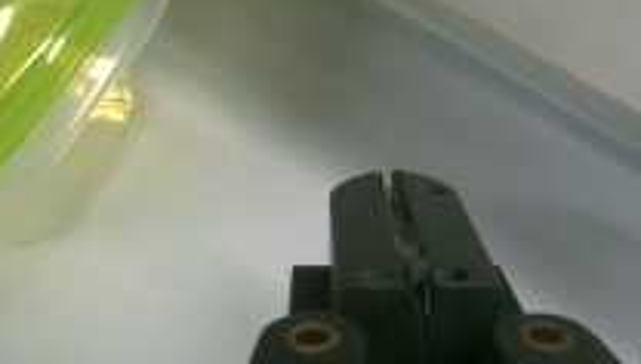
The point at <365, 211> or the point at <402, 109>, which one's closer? The point at <365, 211>
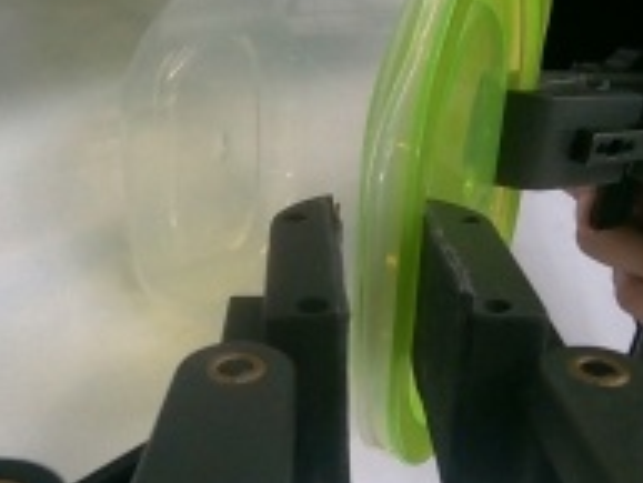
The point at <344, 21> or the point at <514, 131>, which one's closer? The point at <344, 21>
